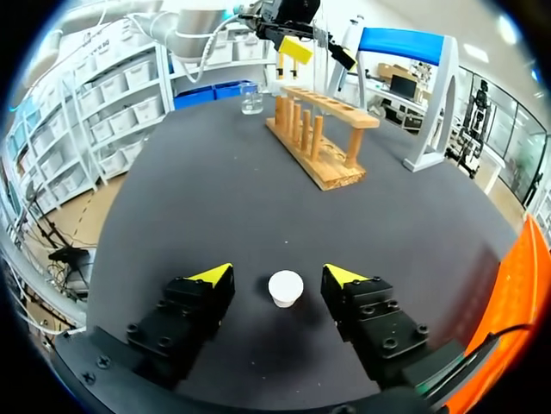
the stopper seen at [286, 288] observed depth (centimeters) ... 10.1
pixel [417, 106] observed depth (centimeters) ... 119.8
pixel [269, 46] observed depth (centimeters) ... 161.3
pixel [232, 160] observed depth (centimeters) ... 26.2
